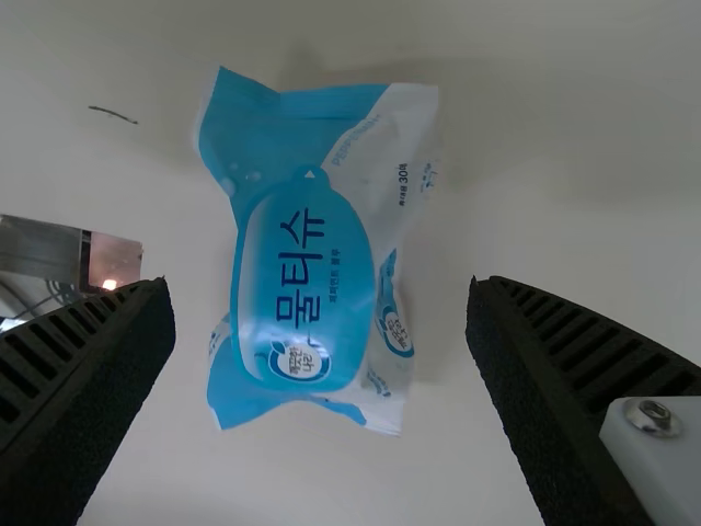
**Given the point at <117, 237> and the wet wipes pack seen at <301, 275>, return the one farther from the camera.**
The point at <117, 237>.

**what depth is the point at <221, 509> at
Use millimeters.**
229 millimeters.

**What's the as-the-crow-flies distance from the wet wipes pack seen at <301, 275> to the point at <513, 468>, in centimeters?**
16.5 centimeters.

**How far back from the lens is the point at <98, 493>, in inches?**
9.1 inches.

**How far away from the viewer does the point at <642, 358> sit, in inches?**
3.0 inches.

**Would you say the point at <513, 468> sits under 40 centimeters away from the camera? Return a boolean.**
True

